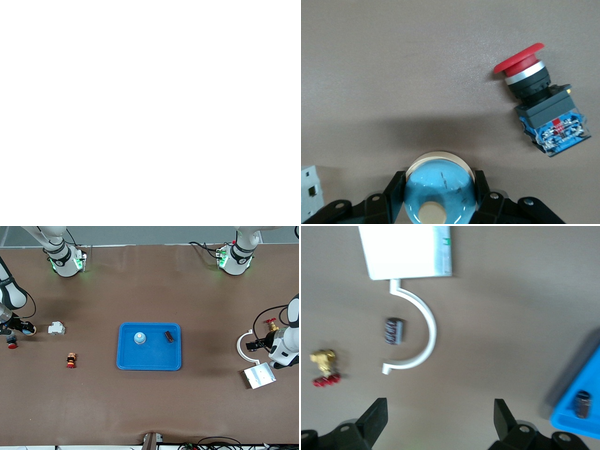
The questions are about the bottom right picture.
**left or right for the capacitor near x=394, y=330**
left

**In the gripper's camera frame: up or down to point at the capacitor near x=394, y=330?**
up

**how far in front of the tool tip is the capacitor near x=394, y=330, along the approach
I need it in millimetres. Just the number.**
178

